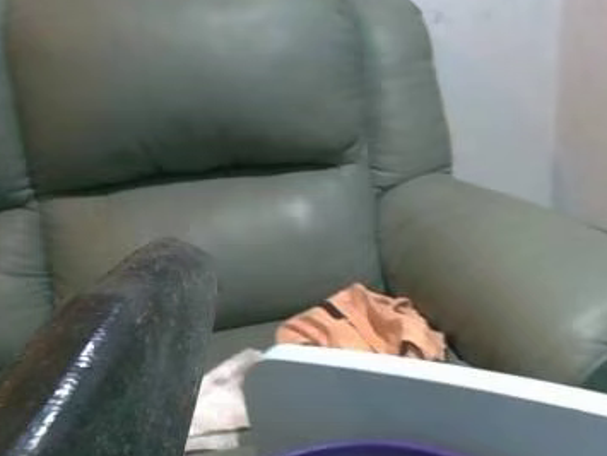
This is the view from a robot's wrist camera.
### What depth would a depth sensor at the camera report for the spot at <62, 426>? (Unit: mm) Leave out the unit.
63

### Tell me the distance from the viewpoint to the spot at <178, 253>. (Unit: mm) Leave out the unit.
94

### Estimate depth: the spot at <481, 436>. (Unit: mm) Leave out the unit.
511

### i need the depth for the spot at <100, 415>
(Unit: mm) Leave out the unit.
66

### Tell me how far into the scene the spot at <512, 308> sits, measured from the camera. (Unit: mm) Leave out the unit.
838

